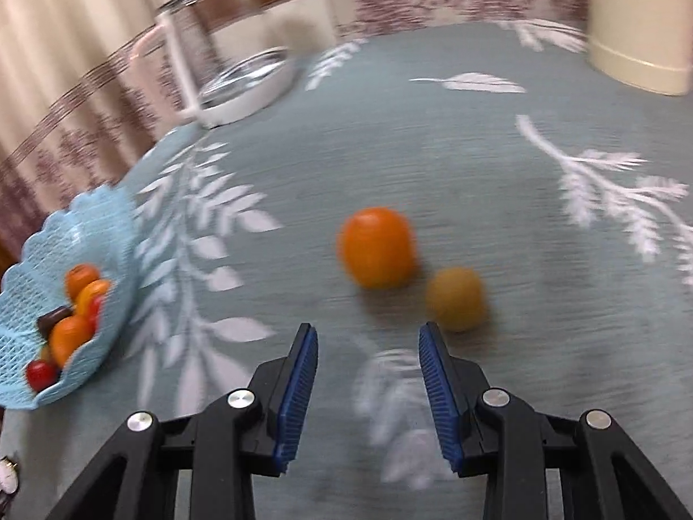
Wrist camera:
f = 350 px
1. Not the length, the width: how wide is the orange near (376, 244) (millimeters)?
36 mm
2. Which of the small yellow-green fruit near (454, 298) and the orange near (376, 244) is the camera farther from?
the orange
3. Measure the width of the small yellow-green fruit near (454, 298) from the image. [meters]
0.025 m
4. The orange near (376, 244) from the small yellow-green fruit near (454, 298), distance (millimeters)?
44 mm
